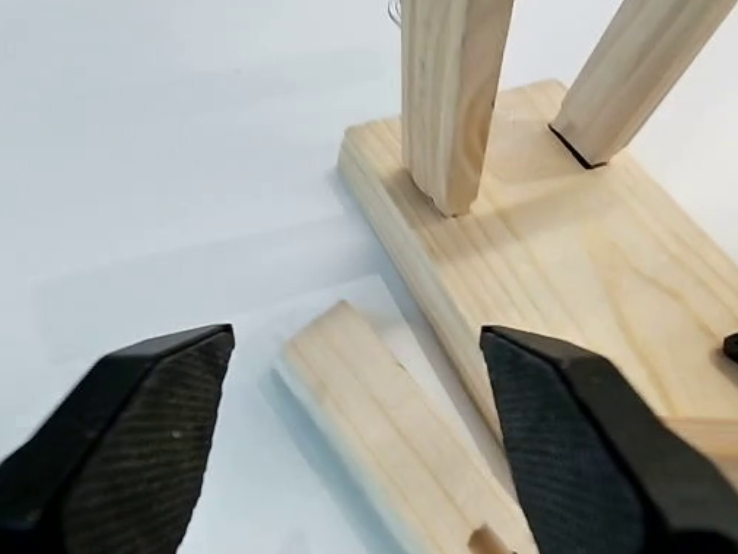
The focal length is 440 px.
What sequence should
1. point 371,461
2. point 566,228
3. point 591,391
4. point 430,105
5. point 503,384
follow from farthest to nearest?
point 566,228 → point 430,105 → point 371,461 → point 503,384 → point 591,391

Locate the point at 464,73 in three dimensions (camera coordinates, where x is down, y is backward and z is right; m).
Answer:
(-0.065, -0.148, 0.030)

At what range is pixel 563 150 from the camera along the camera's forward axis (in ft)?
0.750

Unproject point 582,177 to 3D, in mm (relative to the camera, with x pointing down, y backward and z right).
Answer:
(-47, -221, 102)

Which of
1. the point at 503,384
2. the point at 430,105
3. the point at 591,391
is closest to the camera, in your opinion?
the point at 591,391

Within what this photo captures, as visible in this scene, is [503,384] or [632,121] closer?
[503,384]

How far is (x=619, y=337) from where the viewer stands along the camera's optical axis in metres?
0.178

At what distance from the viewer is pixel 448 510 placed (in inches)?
5.30

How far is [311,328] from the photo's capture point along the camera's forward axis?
16.2cm

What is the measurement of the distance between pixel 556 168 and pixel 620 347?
3.64 inches

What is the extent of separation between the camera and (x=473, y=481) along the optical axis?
0.141 meters

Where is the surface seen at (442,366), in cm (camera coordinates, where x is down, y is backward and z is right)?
(3.7, -18.0, 3.0)

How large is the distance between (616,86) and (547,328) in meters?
0.108

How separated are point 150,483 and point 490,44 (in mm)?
148

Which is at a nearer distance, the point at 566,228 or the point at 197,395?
the point at 197,395

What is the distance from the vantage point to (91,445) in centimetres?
5.3

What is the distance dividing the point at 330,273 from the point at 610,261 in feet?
0.398

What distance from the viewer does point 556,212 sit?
8.15 inches

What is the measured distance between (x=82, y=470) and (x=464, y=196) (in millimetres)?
167

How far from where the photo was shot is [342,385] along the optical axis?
15.1cm

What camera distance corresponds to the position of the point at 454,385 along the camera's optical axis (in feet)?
0.579

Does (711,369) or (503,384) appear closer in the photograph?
(503,384)

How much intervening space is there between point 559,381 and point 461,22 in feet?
0.372
